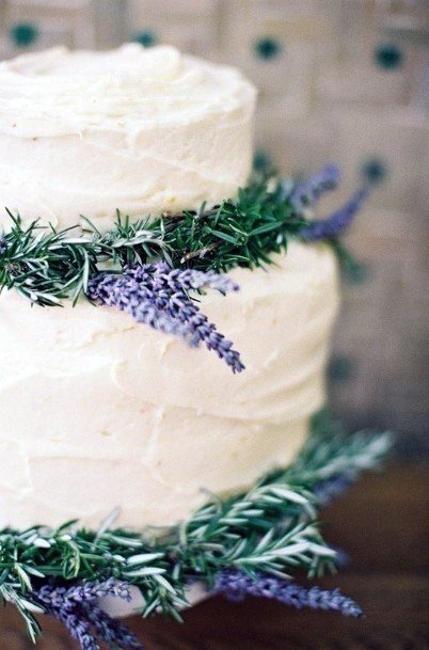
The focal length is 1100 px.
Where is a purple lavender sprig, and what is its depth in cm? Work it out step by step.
Pixel: (168, 302)
Edges: (99, 273), (239, 354)
Size in pixels = sqrt((239 - 99)^2 + (354 - 273)^2) = 162 px
Real size ≈ 6.5 cm
Distance from the camera = focal length * real size / size in pixels = 1100 * 6.5 / 162 = 44.1 cm
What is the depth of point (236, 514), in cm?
51.7
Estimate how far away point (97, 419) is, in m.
0.483
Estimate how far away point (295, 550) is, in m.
0.510
